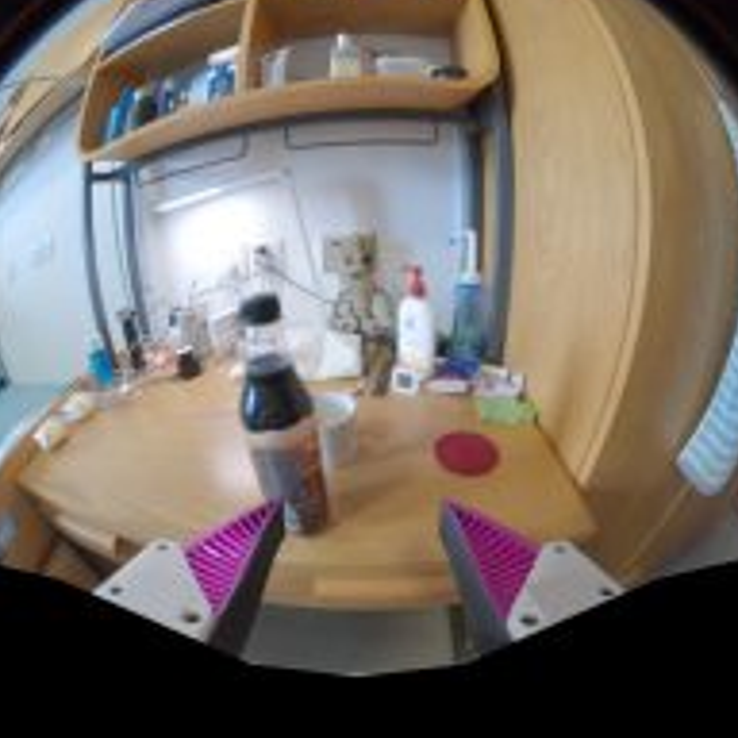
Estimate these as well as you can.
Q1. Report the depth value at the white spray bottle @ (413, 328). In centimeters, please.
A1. 60.3 centimeters

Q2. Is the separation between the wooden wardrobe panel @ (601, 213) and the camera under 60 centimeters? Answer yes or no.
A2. yes

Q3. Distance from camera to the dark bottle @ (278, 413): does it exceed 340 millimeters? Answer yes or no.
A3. no

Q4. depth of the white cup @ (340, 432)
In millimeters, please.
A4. 437 millimeters

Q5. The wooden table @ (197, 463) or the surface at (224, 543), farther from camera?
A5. the wooden table @ (197, 463)

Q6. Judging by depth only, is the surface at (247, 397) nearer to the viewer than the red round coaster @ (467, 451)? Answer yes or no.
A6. yes

